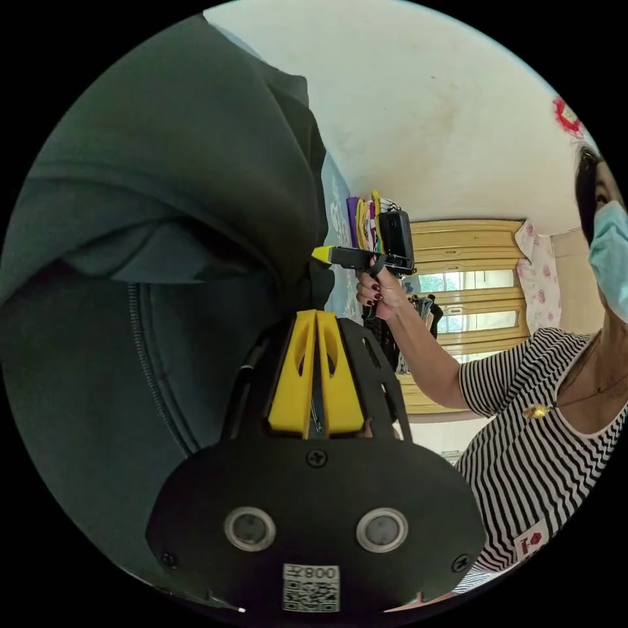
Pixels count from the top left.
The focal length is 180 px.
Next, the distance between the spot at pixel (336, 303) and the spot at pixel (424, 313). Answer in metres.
0.61m
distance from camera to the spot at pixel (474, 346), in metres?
1.41m
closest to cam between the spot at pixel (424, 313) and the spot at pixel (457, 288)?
the spot at pixel (424, 313)
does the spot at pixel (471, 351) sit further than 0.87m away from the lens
yes
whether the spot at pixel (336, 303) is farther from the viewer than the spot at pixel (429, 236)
no
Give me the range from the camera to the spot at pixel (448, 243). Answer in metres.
1.37m
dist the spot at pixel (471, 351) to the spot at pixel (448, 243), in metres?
1.08m
